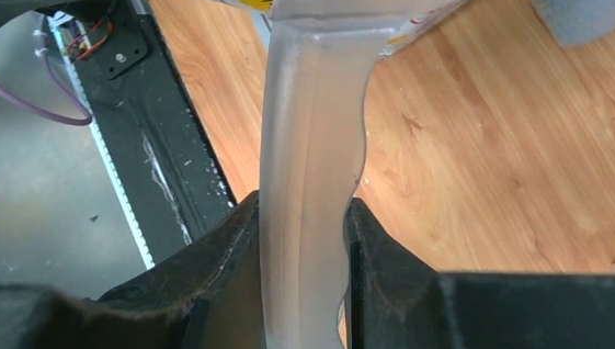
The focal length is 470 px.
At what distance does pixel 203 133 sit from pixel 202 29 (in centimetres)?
12.0

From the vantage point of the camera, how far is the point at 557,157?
41.3 centimetres

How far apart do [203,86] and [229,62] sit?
0.137ft

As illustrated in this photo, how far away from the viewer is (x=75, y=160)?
58.8 centimetres

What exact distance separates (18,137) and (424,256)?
20.95 inches

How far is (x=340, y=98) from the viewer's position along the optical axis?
0.397ft

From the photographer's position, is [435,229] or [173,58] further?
[173,58]

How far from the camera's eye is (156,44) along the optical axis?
0.556 metres

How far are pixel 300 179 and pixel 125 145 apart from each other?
0.486 meters

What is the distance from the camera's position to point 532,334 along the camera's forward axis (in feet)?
0.104

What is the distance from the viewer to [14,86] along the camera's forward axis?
0.625 meters

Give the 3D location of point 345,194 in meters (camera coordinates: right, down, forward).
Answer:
(0.011, 0.005, 0.132)

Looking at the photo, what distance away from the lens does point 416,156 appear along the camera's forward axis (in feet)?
1.493

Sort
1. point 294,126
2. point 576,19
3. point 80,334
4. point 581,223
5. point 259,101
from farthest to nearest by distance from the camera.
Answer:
1. point 259,101
2. point 581,223
3. point 576,19
4. point 294,126
5. point 80,334

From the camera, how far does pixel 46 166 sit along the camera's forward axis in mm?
602

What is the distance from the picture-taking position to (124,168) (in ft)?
1.846

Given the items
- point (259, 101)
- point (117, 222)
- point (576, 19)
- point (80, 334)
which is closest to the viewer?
point (80, 334)

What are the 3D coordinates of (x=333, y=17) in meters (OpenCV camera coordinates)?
(0.006, -0.038, 0.112)

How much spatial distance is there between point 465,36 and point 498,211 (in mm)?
169

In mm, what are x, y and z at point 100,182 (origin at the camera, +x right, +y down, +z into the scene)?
(-248, 9, 574)

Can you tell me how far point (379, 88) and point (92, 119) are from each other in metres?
0.355

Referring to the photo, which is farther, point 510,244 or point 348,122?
point 510,244

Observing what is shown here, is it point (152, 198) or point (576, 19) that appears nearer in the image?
point (576, 19)
